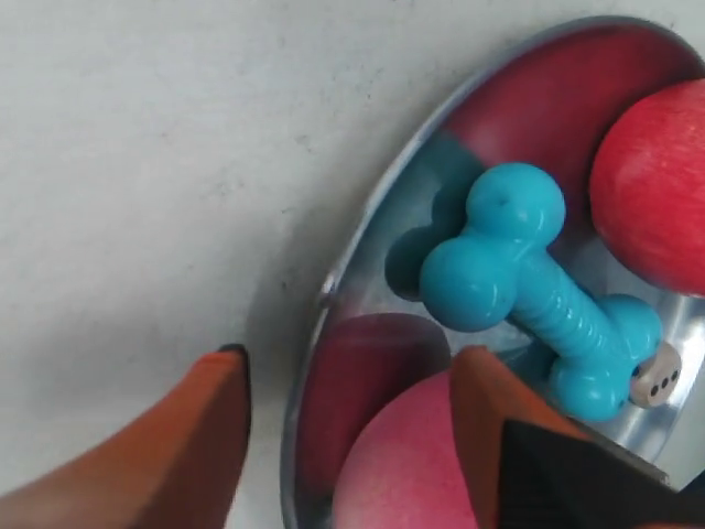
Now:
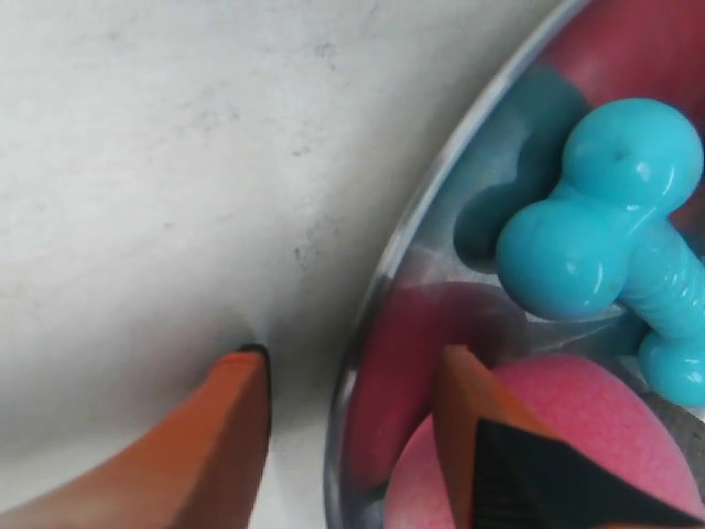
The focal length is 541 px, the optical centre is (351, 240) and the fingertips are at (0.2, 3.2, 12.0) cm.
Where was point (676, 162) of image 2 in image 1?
[545, 207]
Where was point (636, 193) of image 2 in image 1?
[517, 229]
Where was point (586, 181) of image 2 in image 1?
[482, 222]
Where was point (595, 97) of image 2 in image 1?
[488, 162]
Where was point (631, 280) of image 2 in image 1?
[523, 299]
